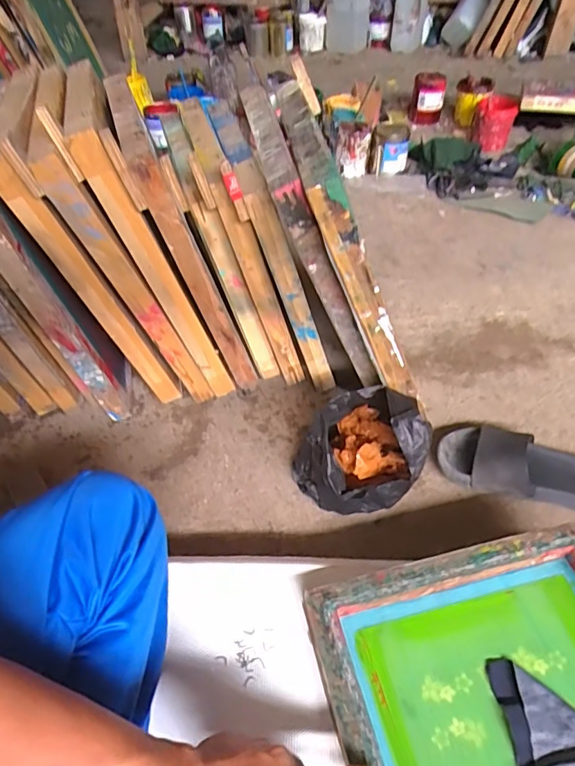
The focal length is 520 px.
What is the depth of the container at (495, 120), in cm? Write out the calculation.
Edge pixels: (504, 94), (482, 152)
True size ≈ 19.9 cm
Size in the image = √((504 - 482)² + (152 - 94)²) = 62 px
Depth = focal length · true size / size in the image = 520 · 19.9 / 62 = 166.9 cm
